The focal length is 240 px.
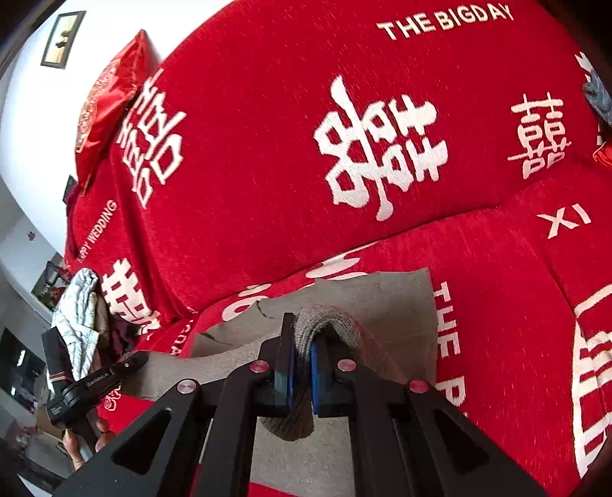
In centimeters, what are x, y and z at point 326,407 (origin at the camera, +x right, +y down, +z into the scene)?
(0.9, 4.9, 6.7)

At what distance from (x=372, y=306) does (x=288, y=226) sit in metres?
0.178

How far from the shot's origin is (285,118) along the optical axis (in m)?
0.292

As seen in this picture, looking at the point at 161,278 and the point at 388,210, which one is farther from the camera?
the point at 161,278

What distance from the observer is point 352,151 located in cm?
29.1

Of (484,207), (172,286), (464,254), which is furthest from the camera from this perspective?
(172,286)

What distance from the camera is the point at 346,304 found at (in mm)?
314

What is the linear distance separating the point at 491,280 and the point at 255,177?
35.8cm

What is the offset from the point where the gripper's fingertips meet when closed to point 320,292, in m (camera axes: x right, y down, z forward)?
(0.030, 0.012, 0.236)

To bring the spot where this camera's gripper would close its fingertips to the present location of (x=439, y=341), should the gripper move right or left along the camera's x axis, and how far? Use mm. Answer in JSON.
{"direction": "right", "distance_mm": 146}

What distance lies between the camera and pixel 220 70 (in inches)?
10.66

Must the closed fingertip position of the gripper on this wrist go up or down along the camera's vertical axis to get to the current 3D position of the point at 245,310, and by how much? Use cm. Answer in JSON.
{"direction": "down", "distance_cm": 5.9}

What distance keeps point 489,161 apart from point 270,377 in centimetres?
40.5

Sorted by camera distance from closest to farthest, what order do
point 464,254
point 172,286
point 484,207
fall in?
point 464,254, point 484,207, point 172,286

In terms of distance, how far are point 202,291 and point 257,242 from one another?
0.741 feet

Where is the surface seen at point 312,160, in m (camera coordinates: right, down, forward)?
(0.017, -0.141, 0.310)

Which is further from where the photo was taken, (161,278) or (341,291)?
(161,278)

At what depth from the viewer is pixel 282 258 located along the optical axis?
41.6 cm

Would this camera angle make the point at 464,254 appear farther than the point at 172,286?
No

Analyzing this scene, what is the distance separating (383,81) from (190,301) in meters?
0.627

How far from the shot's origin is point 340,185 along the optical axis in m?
0.315

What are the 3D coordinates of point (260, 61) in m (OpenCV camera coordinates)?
(-0.059, -0.301, 0.256)

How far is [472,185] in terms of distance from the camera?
28.2 centimetres

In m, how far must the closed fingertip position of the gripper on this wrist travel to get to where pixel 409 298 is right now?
0.179

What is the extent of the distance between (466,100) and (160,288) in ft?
2.608

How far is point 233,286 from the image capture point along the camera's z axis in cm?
49.8

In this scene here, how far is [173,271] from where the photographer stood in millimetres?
498
